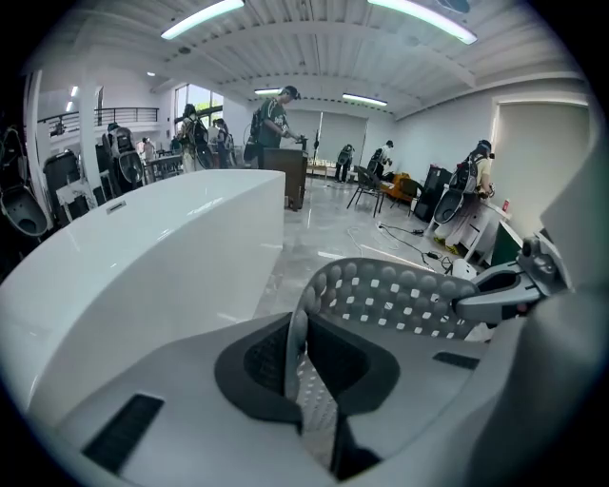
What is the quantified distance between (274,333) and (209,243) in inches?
11.60

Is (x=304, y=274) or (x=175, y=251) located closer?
(x=175, y=251)

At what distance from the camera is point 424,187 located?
86.39 inches

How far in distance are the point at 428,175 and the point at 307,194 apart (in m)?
2.369

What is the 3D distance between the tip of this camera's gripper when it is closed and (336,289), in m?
0.054

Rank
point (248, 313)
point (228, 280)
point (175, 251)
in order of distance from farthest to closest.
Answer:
point (248, 313) → point (228, 280) → point (175, 251)

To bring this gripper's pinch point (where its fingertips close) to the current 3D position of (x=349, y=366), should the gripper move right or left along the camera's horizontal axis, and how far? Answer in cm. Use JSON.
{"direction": "right", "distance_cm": 1.9}

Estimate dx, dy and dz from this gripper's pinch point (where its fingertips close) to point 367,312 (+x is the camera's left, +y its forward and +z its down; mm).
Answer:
(-71, 45, 31)

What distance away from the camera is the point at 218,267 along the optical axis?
0.340 meters

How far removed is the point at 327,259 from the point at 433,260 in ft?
3.840

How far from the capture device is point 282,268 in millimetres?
952

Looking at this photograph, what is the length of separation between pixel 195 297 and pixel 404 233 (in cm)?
211.4

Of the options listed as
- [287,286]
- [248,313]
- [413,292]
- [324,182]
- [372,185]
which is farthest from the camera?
[324,182]

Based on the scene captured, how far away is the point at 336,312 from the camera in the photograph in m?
0.158

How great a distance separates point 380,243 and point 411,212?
2007mm

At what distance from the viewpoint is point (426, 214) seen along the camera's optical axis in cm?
218.1

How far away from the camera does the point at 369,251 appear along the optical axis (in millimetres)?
1223

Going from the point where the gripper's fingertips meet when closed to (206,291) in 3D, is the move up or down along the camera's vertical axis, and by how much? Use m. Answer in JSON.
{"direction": "down", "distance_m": 0.063}

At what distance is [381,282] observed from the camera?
149 mm

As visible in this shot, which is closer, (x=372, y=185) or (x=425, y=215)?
(x=372, y=185)

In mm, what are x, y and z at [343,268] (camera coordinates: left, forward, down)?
(-44, 153, 28)

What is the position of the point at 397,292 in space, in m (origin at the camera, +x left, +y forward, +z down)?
(-0.111, 0.146, 0.058)

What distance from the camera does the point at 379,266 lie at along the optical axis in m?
0.149

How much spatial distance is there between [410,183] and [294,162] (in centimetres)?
217.8

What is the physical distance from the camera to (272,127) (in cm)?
152.1

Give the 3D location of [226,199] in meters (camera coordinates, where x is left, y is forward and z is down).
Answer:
(0.194, 0.338, -0.113)

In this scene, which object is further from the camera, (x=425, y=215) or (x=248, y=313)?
(x=425, y=215)
